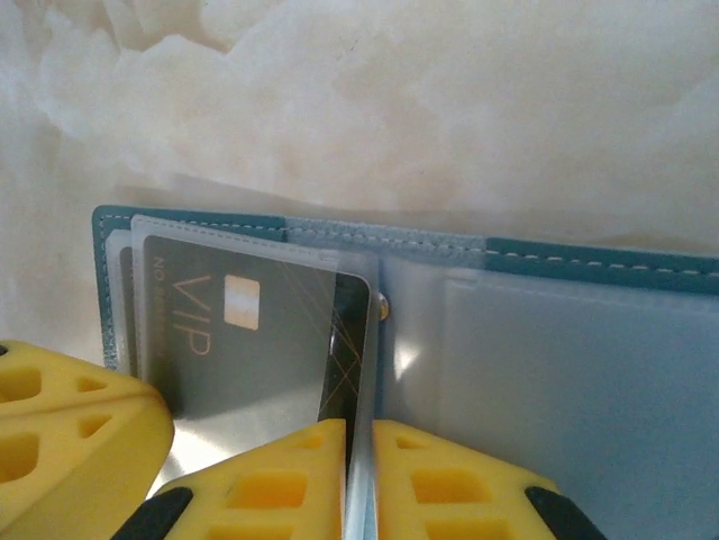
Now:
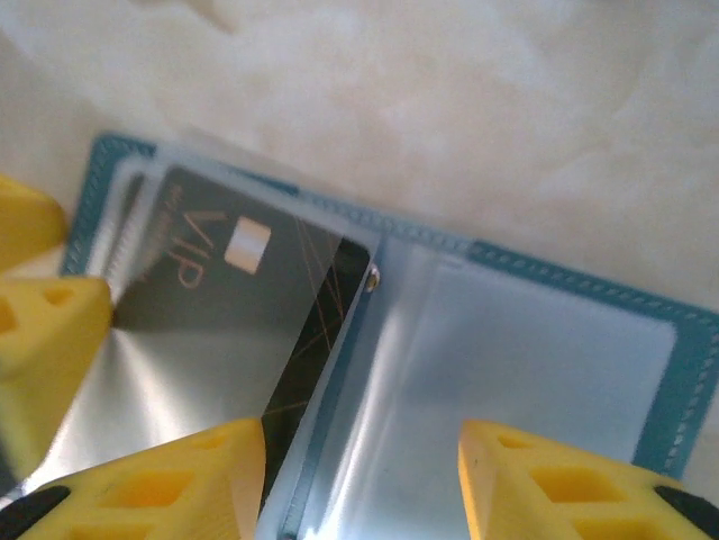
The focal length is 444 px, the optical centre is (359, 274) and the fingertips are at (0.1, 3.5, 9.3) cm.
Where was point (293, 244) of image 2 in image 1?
[286, 292]
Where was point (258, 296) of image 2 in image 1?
[270, 351]
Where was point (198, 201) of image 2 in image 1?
[182, 269]
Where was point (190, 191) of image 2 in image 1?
[172, 260]
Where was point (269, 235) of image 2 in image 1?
[258, 288]
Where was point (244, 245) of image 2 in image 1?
[238, 303]
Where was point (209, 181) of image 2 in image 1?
[185, 246]
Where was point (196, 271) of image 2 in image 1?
[204, 338]
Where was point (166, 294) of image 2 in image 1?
[187, 366]
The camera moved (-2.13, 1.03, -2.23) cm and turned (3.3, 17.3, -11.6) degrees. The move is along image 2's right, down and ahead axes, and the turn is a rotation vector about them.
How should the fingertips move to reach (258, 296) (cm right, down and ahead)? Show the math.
Match in image 1: (270, 351)
Lens distortion: small
With the camera's turn undone = (270, 351) rotated by (-3.3, -17.3, 11.6) degrees = (96, 352)
Disparity in x = 96 - 258 = -162 px
Pixels from centre = 96 - 359 = -263 px
Depth = (focal length · move right - pixels from centre · move ahead) / disparity = (444 · (-2.13) - (-263) · (-2.23)) / (-162) = (-945.72 - 586.49) / (-162) = -1532.21 / (-162) = 9.5 cm
Right of the camera = (x - centre x) · depth / focal length = (258 - 359) · 9.5 / 444 = -2.2 cm
Down from the camera = (y - centre y) · depth / focal length = (296 - 274) · 9.5 / 444 = 0.5 cm
Offset = (right, down, depth) - fingertips = (-2.2, 0.5, 9.5) - (0.1, 3.5, 9.3) = (-2.3, -3.0, 0.2) cm
Between the fingers? no
